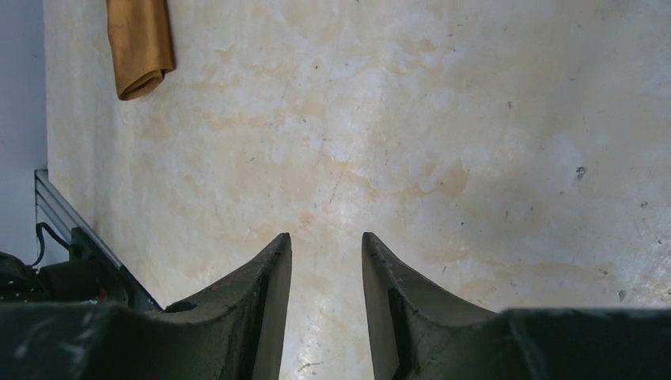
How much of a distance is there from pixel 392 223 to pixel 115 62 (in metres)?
0.333

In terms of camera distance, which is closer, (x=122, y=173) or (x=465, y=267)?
(x=465, y=267)

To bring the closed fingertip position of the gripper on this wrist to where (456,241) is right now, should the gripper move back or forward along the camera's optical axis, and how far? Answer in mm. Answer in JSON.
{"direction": "forward", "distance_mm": 41}

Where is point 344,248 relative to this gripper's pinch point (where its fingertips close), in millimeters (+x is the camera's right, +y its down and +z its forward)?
(10, 18, 87)

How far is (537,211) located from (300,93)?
166mm

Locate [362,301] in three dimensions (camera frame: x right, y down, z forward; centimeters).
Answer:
(1.8, 7.4, 23.3)

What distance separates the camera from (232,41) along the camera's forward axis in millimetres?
278

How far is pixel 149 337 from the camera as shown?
0.127 ft

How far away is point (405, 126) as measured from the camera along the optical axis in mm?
199

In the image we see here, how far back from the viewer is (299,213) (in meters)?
0.257

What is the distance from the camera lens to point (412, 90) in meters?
0.194

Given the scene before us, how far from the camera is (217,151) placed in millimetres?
308

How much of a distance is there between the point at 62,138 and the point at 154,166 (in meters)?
0.298

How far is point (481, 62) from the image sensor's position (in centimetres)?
17.1

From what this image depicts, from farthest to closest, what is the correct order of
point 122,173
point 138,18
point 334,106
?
1. point 122,173
2. point 138,18
3. point 334,106

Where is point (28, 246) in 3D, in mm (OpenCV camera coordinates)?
(-627, 111, 689)

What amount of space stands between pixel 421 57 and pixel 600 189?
0.108m

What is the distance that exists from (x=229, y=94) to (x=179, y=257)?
0.632 ft

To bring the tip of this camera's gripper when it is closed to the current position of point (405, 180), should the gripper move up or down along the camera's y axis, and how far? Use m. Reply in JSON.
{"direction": "up", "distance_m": 0.028}

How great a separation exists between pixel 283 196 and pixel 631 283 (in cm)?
20.9

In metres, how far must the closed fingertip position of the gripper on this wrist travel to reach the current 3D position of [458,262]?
0.086

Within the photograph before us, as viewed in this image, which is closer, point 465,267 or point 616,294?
point 616,294

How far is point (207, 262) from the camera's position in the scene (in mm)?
339

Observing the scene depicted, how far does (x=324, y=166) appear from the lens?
238 millimetres

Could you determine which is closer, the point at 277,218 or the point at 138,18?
the point at 277,218

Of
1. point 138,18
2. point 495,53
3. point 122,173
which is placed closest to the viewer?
point 495,53

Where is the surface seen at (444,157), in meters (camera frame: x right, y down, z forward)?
(0.060, -0.019, 0.188)
